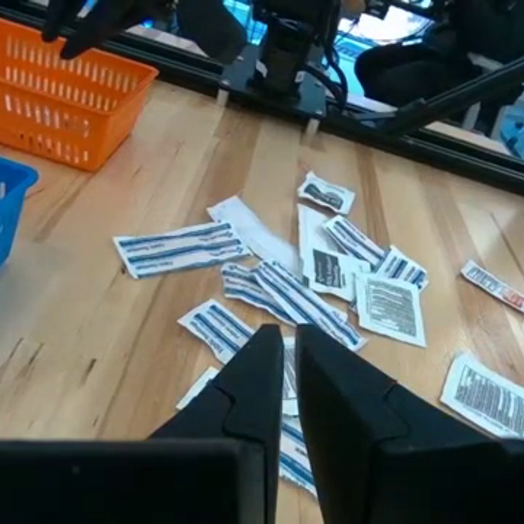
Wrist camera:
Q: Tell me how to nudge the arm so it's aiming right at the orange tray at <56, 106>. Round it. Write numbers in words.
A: left by fourteen centimetres, up by five centimetres
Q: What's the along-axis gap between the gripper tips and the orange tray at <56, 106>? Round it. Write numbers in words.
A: twenty-five centimetres
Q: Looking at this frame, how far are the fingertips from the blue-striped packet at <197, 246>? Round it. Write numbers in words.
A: twenty-two centimetres
